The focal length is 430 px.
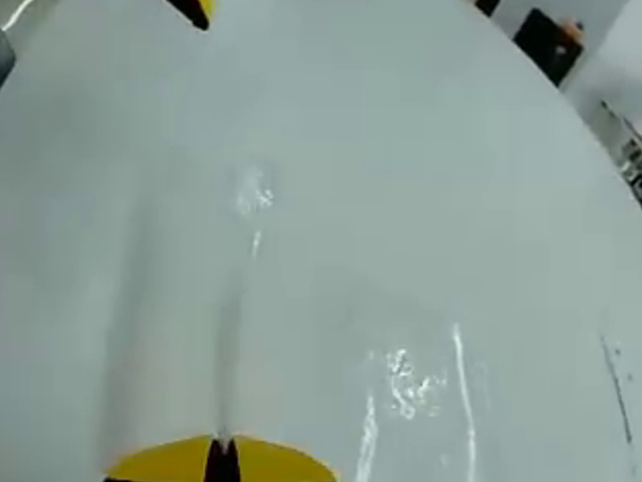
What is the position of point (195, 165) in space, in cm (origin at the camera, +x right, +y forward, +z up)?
(-7.9, 26.7, 4.9)

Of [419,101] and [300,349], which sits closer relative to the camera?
[300,349]

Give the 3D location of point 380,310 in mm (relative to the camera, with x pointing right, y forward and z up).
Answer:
(38, 268, -43)

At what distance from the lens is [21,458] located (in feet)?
0.418

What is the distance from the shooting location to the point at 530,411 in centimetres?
28.5

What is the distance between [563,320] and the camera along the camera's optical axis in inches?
14.84

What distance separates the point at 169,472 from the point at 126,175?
7.76 inches

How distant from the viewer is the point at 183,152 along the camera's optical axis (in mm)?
268

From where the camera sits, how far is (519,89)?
2.772 ft

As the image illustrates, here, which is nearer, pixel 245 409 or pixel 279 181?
pixel 245 409

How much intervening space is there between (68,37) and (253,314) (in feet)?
0.913

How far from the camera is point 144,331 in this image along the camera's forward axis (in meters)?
0.189

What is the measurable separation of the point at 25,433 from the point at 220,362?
9.8 cm

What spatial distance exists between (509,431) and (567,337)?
0.152 metres

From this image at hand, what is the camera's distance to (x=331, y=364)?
0.753 ft

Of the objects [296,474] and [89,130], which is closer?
[296,474]

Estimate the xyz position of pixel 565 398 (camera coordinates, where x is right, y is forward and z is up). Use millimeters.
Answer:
(219, 315, -132)

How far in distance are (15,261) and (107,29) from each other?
0.826 feet

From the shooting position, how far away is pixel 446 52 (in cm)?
71.6

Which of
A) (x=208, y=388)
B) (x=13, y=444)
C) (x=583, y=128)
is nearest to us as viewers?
(x=13, y=444)

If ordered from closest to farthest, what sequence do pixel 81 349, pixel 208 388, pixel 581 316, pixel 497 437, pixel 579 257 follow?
1. pixel 81 349
2. pixel 208 388
3. pixel 497 437
4. pixel 581 316
5. pixel 579 257

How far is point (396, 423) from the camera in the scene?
22.7 centimetres

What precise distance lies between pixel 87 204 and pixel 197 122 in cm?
11.3
